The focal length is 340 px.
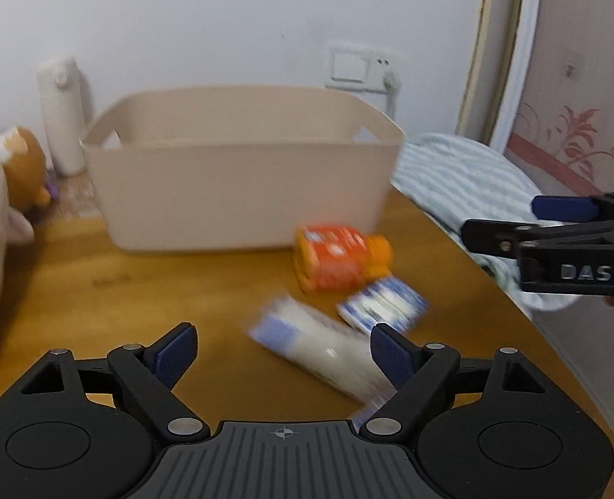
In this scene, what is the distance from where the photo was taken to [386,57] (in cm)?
57.4

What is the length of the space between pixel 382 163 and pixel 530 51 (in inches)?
24.00

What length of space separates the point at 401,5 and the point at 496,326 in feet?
1.95

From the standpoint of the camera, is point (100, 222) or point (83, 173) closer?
point (100, 222)

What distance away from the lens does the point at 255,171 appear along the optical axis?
254mm

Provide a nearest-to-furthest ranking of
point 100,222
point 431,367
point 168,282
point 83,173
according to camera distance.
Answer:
point 431,367
point 168,282
point 100,222
point 83,173

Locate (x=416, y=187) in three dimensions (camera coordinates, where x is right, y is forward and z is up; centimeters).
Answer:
(16.5, 48.3, 9.2)

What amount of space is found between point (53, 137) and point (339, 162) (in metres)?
0.41

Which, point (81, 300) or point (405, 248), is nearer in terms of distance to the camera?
point (81, 300)

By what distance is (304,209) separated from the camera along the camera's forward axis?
0.29 m

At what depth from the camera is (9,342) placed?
0.637 feet

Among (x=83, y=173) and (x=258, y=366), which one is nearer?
(x=258, y=366)

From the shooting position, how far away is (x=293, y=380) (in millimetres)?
225

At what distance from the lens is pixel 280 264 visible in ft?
1.04

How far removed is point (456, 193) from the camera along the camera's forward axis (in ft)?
1.54

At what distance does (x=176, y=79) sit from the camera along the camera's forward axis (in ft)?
1.50

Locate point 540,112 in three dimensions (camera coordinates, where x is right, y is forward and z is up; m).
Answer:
(0.514, 0.560, 0.295)

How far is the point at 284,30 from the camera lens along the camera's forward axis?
1.562 feet

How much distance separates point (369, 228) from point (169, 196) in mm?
195

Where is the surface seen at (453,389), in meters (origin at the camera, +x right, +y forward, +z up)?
(0.044, 0.086, -0.041)

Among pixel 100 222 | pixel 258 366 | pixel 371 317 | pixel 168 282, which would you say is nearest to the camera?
pixel 258 366

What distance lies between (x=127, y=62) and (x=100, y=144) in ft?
0.77

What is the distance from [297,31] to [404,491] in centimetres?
60.2
